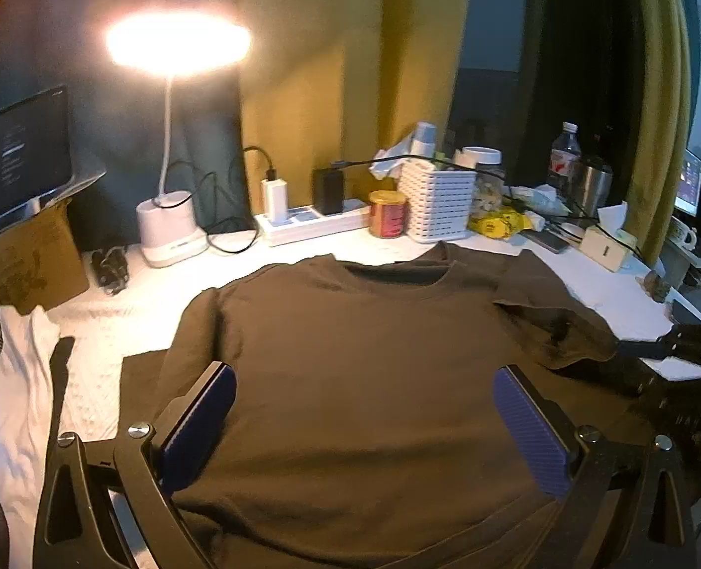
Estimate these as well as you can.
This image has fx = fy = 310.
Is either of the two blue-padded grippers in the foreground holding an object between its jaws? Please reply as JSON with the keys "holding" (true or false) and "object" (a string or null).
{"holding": false, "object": null}
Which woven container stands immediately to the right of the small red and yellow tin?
The white basket
The dark brown T-shirt at (367, 388) and the power strip at (313, 221): which is further from the camera? Use a full sentence.
Out of the dark brown T-shirt at (367, 388) and the power strip at (313, 221), the one further from the camera is the power strip.
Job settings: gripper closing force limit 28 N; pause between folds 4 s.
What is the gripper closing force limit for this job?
28 N
Checking: how far is the red tin at (389, 206) from my camera right now? Use a full sentence.
The picture puts the red tin at (389, 206) at a depth of 17.3 in.
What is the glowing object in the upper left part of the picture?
It is a white desk lamp that is switched on.
